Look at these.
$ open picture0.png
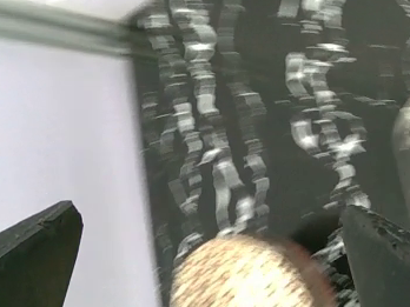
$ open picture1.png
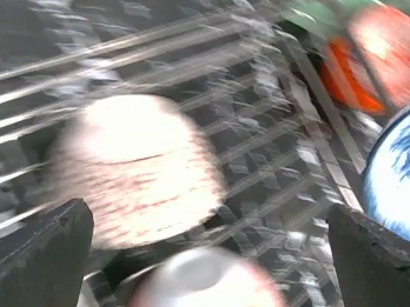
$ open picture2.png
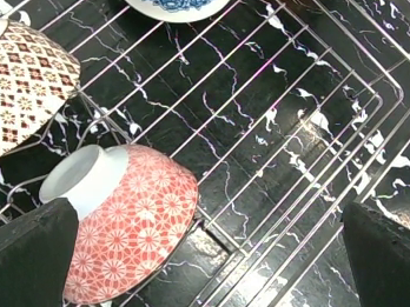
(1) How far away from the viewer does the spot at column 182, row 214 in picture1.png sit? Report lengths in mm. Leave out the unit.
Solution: 284
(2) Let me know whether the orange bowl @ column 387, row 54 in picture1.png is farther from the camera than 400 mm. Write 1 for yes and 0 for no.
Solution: 1
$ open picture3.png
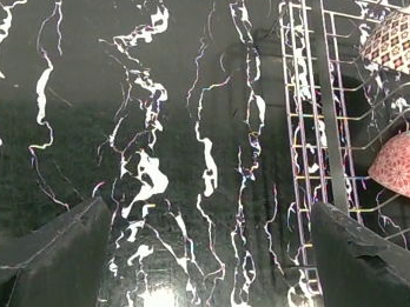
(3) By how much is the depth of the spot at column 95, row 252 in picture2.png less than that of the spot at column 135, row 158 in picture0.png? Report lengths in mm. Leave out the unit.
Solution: 261
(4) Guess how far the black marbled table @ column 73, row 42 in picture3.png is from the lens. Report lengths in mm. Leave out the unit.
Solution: 393
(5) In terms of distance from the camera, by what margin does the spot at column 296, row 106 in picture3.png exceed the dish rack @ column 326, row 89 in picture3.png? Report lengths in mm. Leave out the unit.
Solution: 126
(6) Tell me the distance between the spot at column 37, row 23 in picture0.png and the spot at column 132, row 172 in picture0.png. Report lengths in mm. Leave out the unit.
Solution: 185
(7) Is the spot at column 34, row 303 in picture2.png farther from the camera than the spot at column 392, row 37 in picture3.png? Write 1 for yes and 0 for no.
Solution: 0
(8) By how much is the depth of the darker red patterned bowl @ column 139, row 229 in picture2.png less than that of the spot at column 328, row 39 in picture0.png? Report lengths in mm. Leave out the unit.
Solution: 84
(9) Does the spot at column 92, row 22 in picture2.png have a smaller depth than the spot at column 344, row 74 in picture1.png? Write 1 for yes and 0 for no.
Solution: 1
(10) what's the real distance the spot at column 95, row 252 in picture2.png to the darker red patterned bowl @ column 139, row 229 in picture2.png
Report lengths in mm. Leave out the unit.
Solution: 27
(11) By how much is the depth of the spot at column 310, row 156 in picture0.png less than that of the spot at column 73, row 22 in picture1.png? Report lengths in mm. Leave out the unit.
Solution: 65
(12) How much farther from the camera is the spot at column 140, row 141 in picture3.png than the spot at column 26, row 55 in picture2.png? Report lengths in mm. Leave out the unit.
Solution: 119
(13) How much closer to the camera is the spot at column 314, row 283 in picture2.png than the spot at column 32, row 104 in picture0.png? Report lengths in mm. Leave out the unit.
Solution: 66
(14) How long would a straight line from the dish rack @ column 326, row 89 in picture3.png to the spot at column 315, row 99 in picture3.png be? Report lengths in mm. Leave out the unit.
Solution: 119
